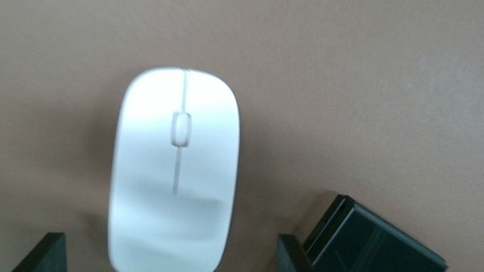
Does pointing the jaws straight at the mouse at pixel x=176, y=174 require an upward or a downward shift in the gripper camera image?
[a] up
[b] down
[a] up

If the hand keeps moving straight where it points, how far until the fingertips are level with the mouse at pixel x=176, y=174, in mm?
14mm

